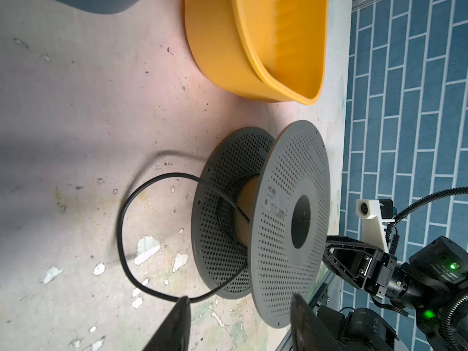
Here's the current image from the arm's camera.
forward reach from the jaw tips to the yellow tub located at (x=257, y=32) (inches): 8.9
fingertip-to-perforated flange located at (x=287, y=232) distance (inches): 4.4
the yellow tub located at (x=257, y=32) L/R of the jaws: right
Fingers up or down in cam image for the yellow tub located at (x=257, y=32): up
